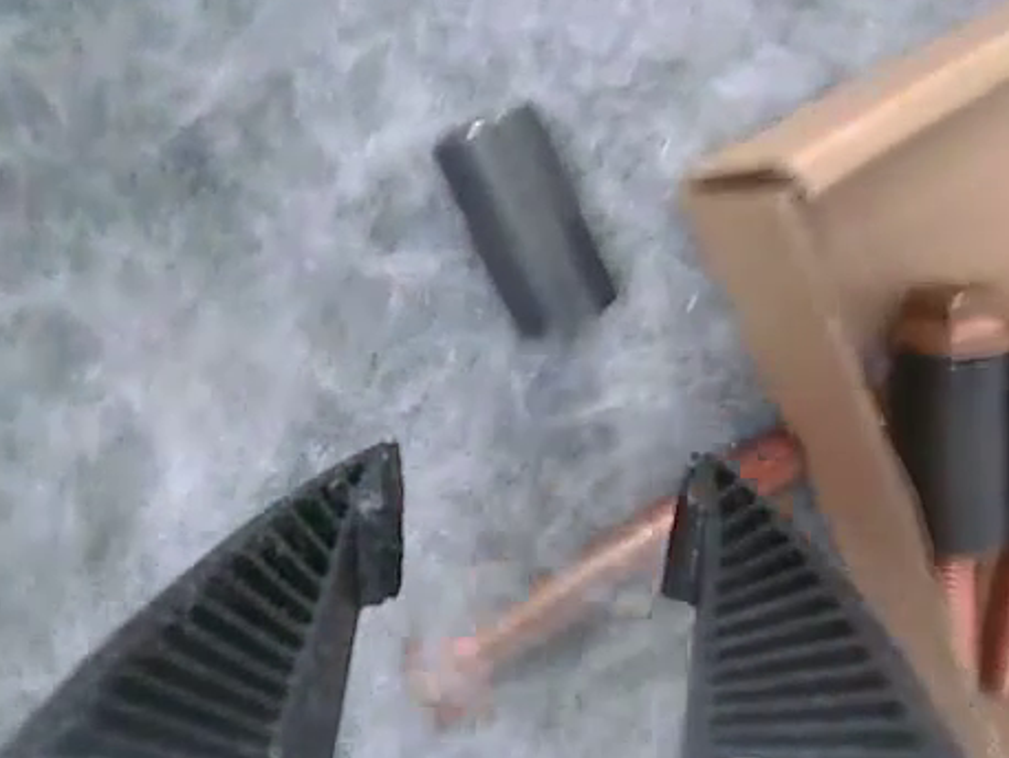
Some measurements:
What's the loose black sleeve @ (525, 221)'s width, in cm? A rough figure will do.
2 centimeters
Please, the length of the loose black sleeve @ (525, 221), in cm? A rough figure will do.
4 centimeters
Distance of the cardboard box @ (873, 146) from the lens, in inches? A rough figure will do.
5 inches
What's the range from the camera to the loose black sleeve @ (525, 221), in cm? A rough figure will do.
15 centimeters
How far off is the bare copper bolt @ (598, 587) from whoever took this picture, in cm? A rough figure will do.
18 centimeters
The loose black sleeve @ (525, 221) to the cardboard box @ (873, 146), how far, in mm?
51 millimeters
